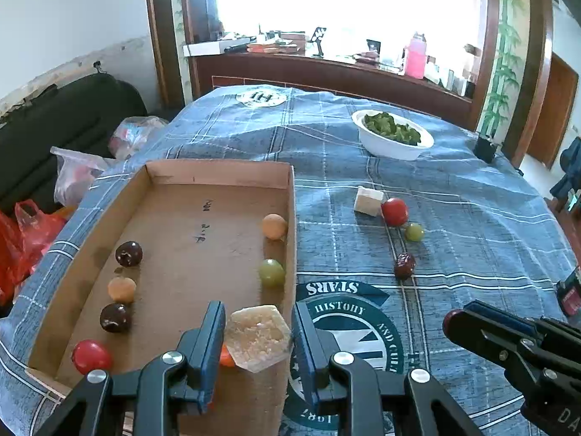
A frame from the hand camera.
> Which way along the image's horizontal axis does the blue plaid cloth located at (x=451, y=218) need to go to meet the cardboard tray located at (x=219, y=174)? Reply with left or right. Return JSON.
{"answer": "left"}
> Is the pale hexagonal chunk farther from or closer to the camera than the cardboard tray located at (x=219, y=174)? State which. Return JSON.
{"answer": "closer"}
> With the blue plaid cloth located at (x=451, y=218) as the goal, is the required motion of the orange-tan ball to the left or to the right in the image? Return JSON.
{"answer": "right"}
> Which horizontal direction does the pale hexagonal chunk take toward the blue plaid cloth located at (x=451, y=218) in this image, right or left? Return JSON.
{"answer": "right"}
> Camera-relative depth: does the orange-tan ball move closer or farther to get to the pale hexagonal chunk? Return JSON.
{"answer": "closer"}
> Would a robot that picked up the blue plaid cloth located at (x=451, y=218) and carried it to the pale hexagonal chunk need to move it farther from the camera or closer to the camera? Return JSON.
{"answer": "closer"}
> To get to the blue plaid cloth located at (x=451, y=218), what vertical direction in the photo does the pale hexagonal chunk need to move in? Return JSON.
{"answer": "up"}
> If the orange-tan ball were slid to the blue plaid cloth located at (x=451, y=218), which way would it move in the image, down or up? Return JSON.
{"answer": "up"}
